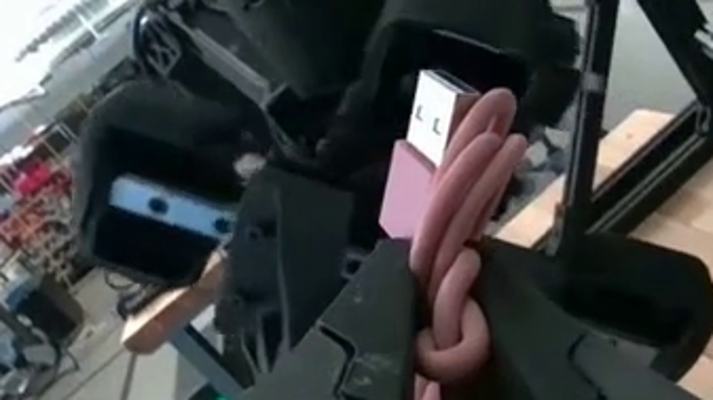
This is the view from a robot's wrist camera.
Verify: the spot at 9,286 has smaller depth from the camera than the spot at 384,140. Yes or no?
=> no
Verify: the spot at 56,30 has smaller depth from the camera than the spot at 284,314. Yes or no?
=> no
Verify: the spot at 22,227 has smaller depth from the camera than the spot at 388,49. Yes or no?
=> no
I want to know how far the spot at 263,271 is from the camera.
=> 19.4 cm
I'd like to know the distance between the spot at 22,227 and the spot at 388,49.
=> 563.8 cm
